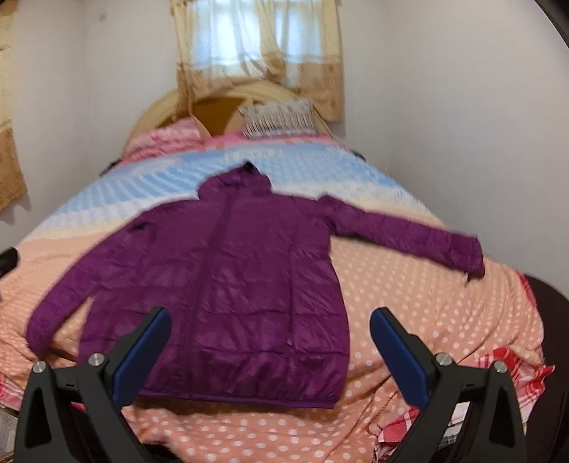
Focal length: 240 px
Q: What's the depth of the spot at pixel (369, 251) in this frame? No need to be exact. Spell it out.
A: Four hundred fifty millimetres
Q: What's the depth of the spot at pixel (314, 413) in this frame? No need to be exact. Spell it out.
A: Two hundred fifty-two millimetres
Q: What's the depth of the spot at pixel (212, 323) in this frame? No need to be exact. Spell it out.
A: Three hundred one millimetres
